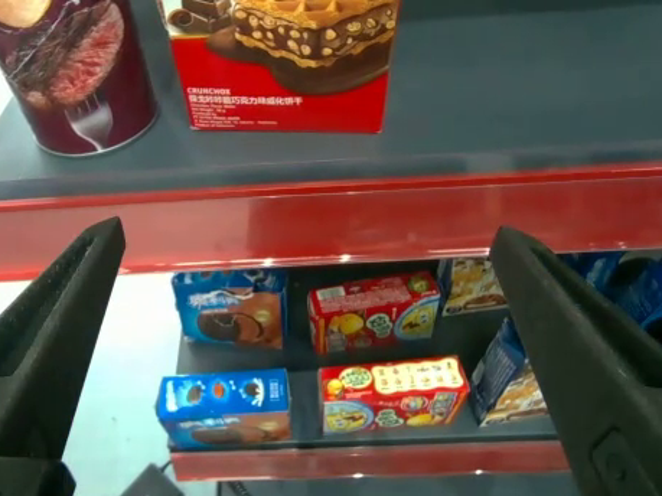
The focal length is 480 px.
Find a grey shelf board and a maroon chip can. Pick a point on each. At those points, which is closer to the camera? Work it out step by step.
Grey shelf board: pixel (540, 85), depth ≈ 24.5 cm
Maroon chip can: pixel (62, 42), depth ≈ 19.2 cm
Depths: 19.2 < 24.5
Closer: maroon chip can
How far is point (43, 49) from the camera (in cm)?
19.2
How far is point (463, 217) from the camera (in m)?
0.221
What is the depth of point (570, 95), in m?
0.238
